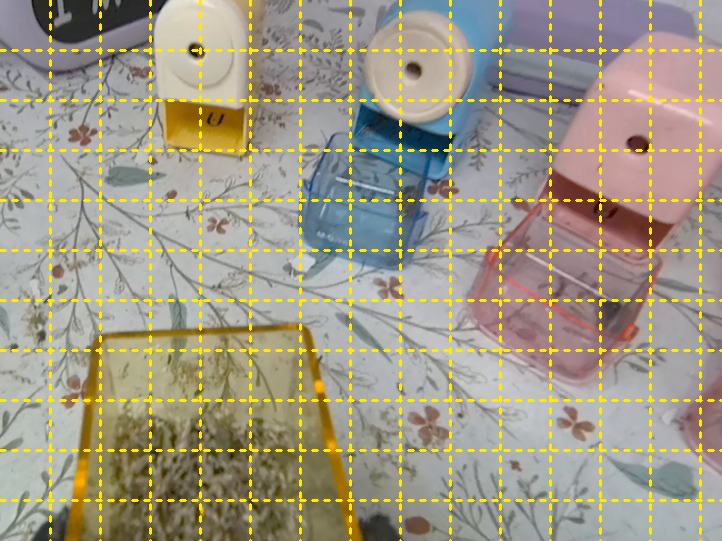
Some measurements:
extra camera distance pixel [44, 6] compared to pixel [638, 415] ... 4.2 centimetres.
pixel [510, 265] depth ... 28.7 centimetres.
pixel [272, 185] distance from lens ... 29.7 centimetres.
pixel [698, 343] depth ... 28.0 centimetres.
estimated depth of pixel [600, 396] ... 25.1 centimetres.
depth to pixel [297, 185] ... 30.2 centimetres.
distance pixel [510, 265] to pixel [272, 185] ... 12.1 centimetres.
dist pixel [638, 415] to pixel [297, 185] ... 17.4 centimetres.
